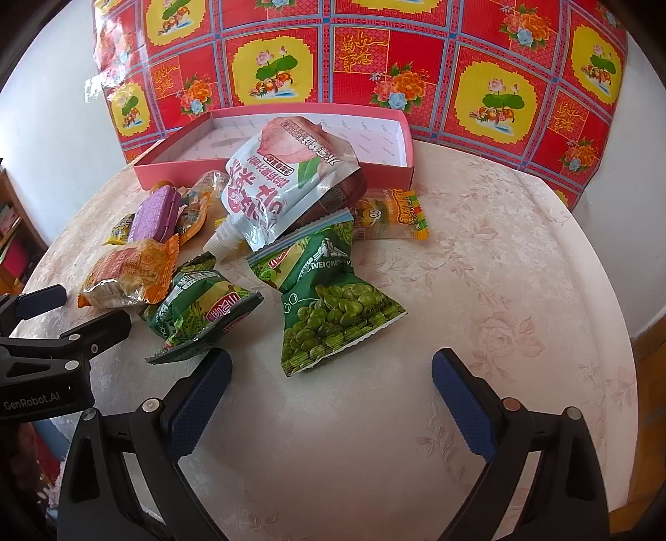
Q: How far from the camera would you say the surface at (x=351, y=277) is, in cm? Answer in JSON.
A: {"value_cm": 11.5}
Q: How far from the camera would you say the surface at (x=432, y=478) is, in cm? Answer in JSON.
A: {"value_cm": 7.9}
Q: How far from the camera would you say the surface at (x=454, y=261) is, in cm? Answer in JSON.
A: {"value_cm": 15.6}
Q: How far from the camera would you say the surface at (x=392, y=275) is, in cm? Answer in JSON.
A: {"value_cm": 14.8}
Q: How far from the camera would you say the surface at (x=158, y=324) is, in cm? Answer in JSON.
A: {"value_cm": 9.4}
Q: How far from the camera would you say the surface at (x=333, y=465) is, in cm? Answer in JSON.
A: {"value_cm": 8.6}
